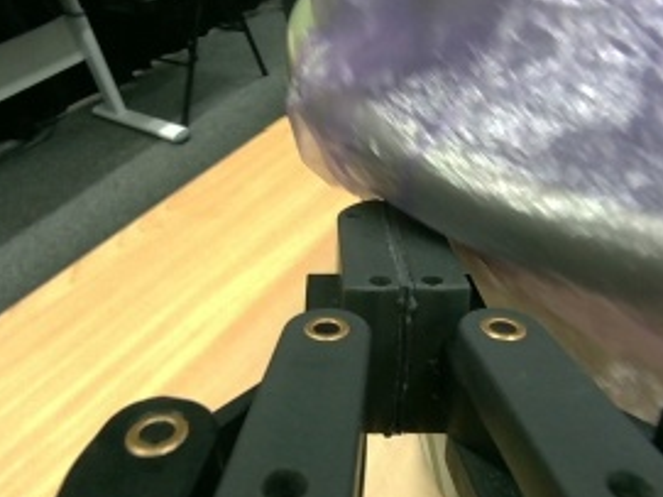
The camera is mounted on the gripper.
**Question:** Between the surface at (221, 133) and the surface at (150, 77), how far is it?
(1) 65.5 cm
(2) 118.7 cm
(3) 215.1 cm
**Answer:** 1

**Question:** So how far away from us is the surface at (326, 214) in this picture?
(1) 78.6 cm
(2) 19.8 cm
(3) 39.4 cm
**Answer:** 3

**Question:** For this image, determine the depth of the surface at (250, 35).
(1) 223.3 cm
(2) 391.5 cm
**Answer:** 1

